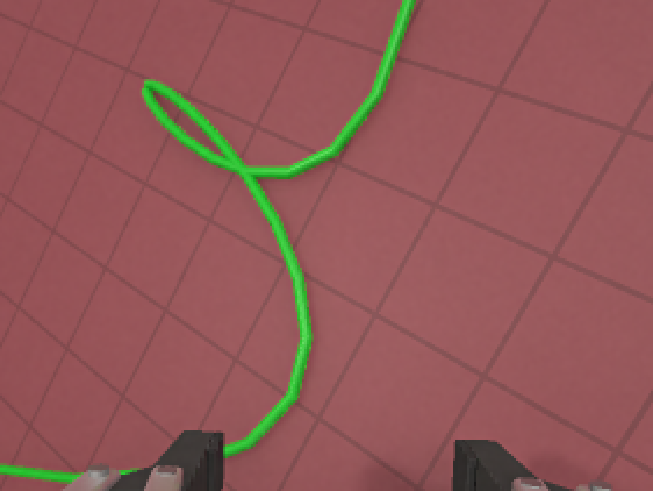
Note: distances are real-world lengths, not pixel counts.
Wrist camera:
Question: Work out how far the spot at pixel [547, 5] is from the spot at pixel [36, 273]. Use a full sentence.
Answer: Between the spot at pixel [547, 5] and the spot at pixel [36, 273], the distance is 26.0 centimetres.

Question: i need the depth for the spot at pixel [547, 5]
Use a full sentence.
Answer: The range from the camera to the spot at pixel [547, 5] is 22.3 centimetres.

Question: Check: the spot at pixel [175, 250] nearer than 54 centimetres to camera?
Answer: yes

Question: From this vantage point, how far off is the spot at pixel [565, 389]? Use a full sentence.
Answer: From where the picture was taken, the spot at pixel [565, 389] is about 18.9 centimetres away.

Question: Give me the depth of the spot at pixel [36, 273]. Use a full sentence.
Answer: The spot at pixel [36, 273] is at a depth of 30.7 centimetres.

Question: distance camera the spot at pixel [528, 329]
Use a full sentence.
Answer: In camera coordinates, the spot at pixel [528, 329] has a depth of 19.8 centimetres.

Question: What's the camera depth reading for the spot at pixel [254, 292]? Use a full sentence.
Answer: The range from the camera to the spot at pixel [254, 292] is 24.7 centimetres.

